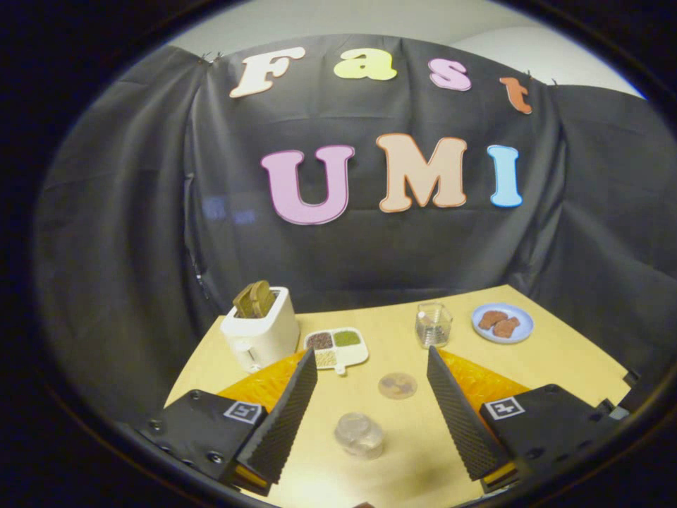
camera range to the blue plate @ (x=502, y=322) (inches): 19.9
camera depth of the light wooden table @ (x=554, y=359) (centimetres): 32.1
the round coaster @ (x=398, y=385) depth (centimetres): 39.5
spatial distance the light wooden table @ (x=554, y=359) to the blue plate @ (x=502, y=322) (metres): 0.214
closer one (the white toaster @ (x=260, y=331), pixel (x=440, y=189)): white toaster @ (x=260, y=331)
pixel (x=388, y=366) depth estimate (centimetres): 45.9
